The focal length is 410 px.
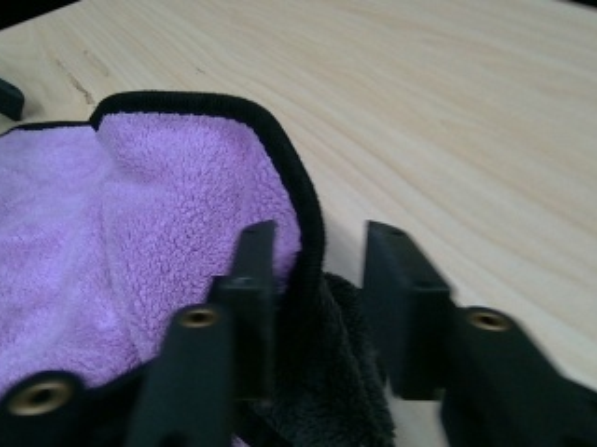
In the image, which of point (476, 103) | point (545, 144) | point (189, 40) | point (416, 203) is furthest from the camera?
point (189, 40)

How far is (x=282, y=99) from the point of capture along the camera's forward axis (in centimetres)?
27.4

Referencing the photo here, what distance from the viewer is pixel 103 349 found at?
12.8 centimetres

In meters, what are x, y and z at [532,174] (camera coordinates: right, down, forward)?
(0.122, -0.026, 0.217)

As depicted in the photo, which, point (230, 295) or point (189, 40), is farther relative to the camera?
point (189, 40)

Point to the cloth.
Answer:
(116,231)

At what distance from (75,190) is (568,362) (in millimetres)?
243

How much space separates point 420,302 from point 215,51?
30.3 cm

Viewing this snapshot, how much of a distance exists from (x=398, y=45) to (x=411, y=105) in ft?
0.240

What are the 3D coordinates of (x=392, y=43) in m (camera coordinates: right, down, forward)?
(0.071, -0.136, 0.308)

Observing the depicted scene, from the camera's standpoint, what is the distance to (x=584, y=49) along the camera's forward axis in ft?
0.935

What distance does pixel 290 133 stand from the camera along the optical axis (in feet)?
0.827

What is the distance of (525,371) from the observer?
0.187 ft

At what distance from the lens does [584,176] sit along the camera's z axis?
0.703ft

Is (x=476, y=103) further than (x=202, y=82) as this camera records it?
No

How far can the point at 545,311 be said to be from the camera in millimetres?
170

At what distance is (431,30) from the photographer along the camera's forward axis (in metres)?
0.316

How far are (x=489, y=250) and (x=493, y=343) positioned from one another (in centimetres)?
14.0
